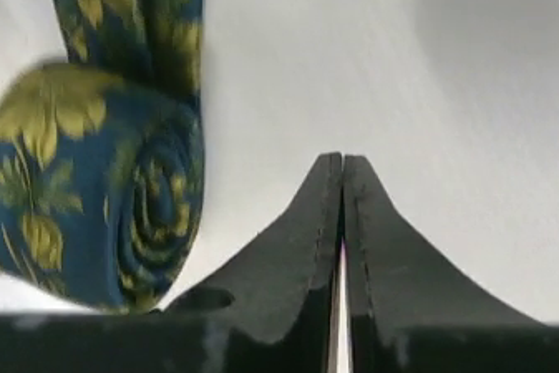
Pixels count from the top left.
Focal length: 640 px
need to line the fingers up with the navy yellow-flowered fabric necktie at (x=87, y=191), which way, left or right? left
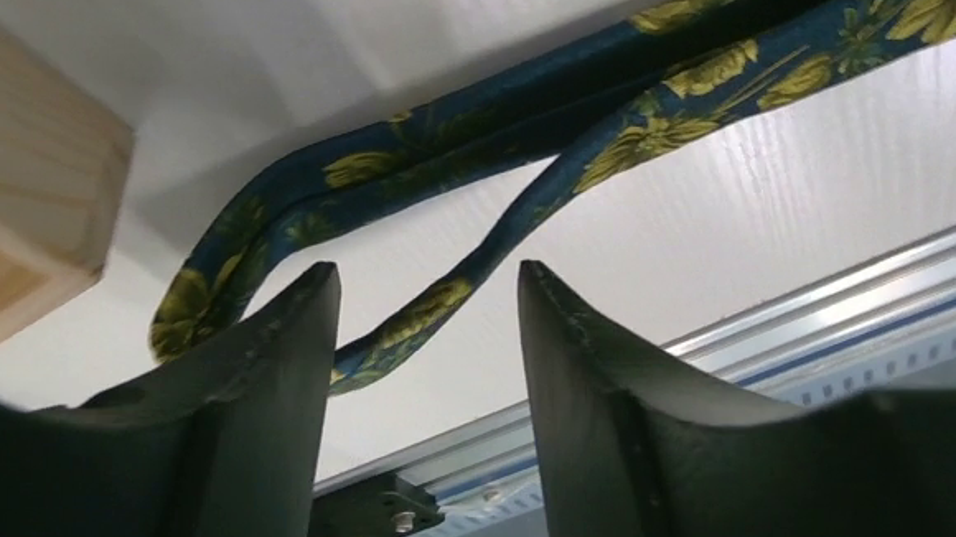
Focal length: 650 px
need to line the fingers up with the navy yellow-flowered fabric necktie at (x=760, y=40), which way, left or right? right
